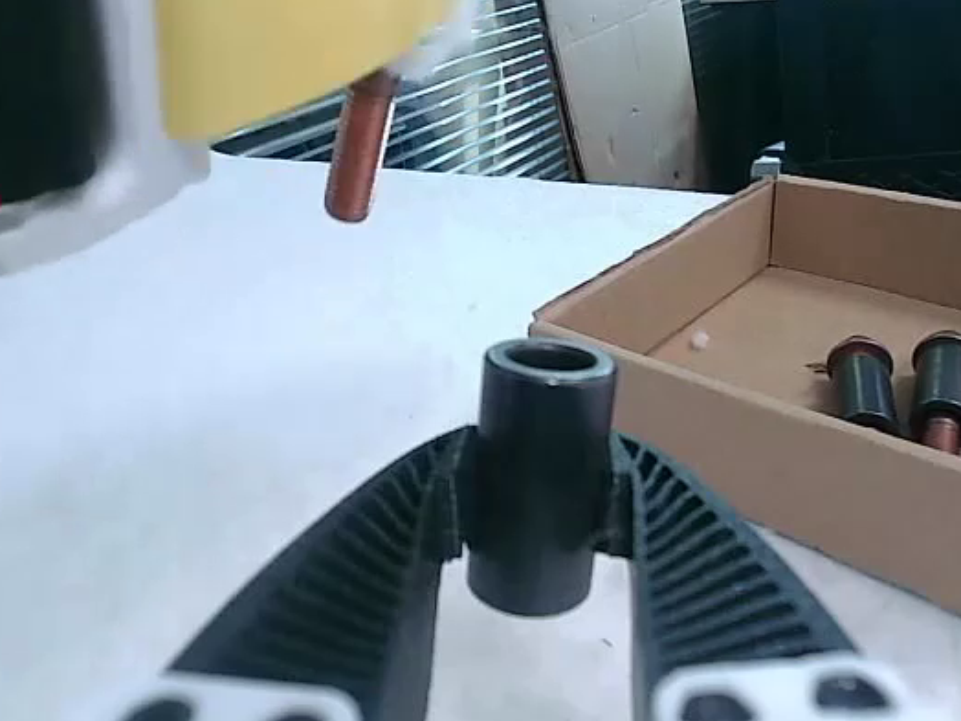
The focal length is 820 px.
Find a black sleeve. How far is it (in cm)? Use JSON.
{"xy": [543, 470], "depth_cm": 12.1}
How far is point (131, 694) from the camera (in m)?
0.075
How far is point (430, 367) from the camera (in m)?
0.361
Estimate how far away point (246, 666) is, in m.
0.081
